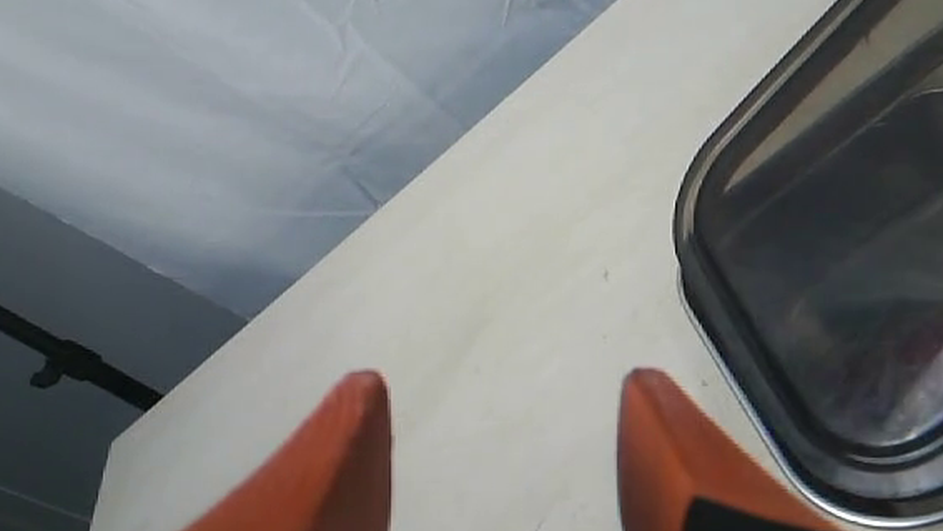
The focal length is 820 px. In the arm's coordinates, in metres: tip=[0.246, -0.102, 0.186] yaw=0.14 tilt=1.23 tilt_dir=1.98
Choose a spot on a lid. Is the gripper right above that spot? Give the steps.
Lid: at (852, 212)
Where the gripper would land: below the image
Offset right in the image ≈ 0.038 m
Offset up in the image ≈ 0.173 m
Image right, in the arm's axes = (cos(yaw), sin(yaw)) = (cos(0.14), sin(0.14)) = (0.990, 0.140)
Image up, in the arm's axes = (-sin(yaw), cos(yaw)) = (-0.140, 0.990)
Move = offset right × image right + offset up × image up = 0.038 × (0.990, 0.140) + 0.173 × (-0.140, 0.990) = (0.013, 0.177) m
New position = tip + move = (0.246, -0.102) + (0.013, 0.177) = (0.259, 0.075) m
Length of the move = √(0.013² + 0.177²) = 0.177 m
Lined up (within 0.02 m)? 0.177 ≥ 0.02, so no
